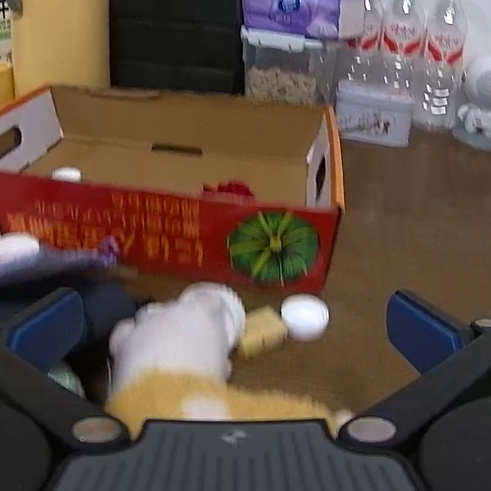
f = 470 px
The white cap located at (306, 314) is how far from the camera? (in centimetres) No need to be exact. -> 28
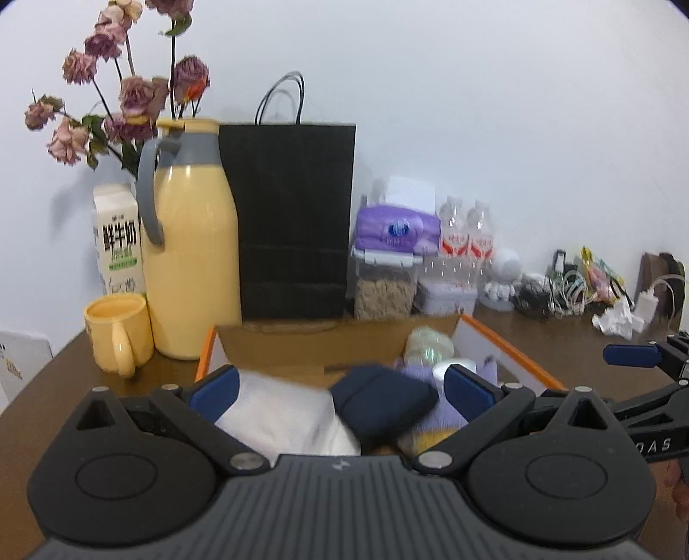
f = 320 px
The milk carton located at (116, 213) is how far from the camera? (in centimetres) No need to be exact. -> 40
